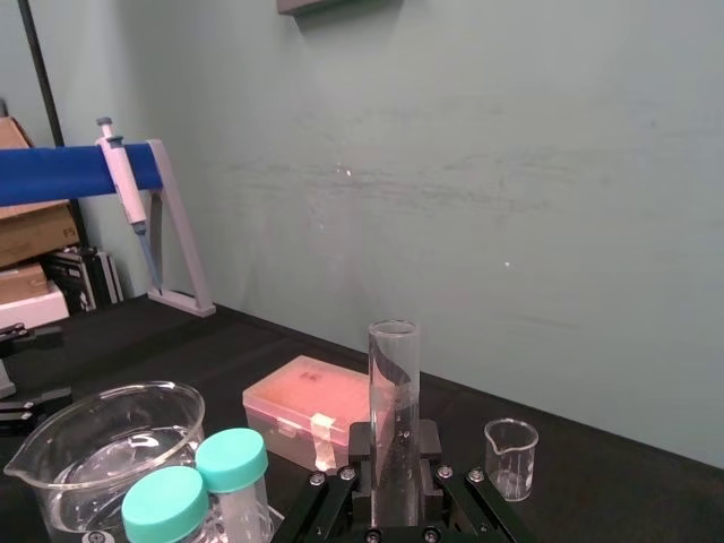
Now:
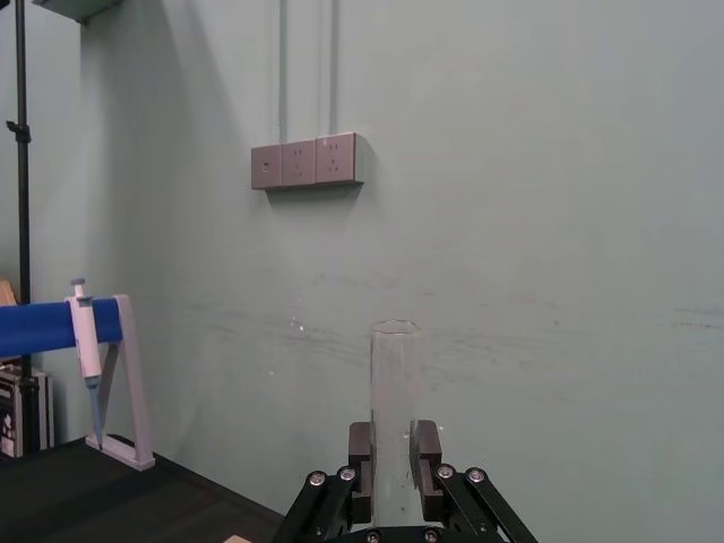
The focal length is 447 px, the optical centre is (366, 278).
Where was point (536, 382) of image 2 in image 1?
[621, 202]
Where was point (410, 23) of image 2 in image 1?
out of view
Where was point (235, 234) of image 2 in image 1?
[267, 77]
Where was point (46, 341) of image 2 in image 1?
[85, 187]
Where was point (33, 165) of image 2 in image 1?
[45, 33]
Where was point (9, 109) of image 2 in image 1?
out of view
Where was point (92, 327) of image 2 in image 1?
[128, 170]
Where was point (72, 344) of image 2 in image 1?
[113, 190]
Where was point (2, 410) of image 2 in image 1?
[76, 289]
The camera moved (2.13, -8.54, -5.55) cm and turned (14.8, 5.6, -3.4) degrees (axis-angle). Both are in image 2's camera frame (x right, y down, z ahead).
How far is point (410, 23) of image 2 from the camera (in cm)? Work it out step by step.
In image 1: out of view, so can't triangulate
Estimated depth ≈ 77.5 cm
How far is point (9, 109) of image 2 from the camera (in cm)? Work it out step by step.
In image 1: out of view, so can't triangulate
Estimated depth ≈ 169.1 cm
